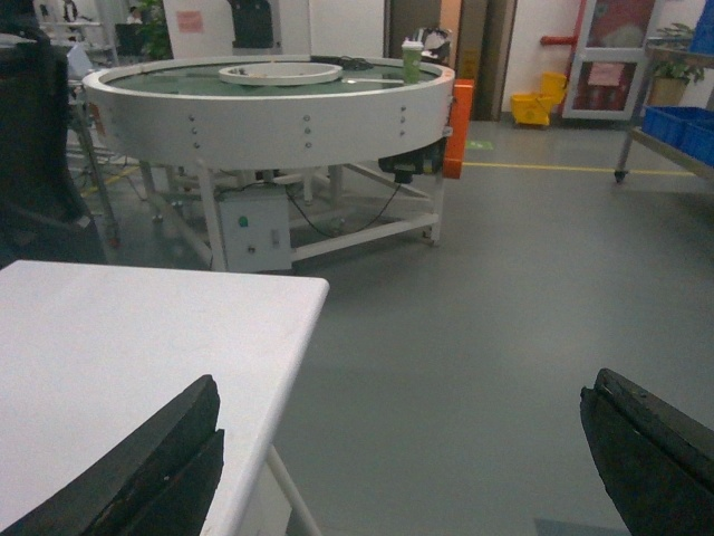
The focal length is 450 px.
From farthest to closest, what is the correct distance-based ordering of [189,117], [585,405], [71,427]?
[189,117] → [71,427] → [585,405]

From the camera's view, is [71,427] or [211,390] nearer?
[211,390]

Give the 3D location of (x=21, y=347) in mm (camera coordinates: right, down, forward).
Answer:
(-396, 78, 516)

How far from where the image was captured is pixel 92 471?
72 mm

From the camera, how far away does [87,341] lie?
0.525 m

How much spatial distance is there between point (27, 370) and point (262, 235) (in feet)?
4.258

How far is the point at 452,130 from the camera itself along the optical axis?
201.9cm

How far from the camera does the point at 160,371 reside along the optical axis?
0.479 m

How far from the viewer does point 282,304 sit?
585 mm

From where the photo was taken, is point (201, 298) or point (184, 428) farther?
point (201, 298)

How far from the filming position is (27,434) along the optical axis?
1.332 feet

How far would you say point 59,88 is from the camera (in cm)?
122.0

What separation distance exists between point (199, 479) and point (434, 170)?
6.859 feet

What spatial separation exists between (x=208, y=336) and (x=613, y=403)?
1.634ft

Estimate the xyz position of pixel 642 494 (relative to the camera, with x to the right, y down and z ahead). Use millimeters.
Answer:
(52, 41, 85)

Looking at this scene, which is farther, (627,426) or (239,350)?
(239,350)

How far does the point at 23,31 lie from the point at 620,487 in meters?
1.440

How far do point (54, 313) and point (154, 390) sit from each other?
0.232 meters

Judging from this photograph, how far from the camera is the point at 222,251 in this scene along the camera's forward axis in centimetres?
173.7

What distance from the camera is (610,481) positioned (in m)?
0.096

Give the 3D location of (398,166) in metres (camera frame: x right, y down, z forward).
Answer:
(0.145, -0.524, 2.101)

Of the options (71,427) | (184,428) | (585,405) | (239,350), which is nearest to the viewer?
(184,428)
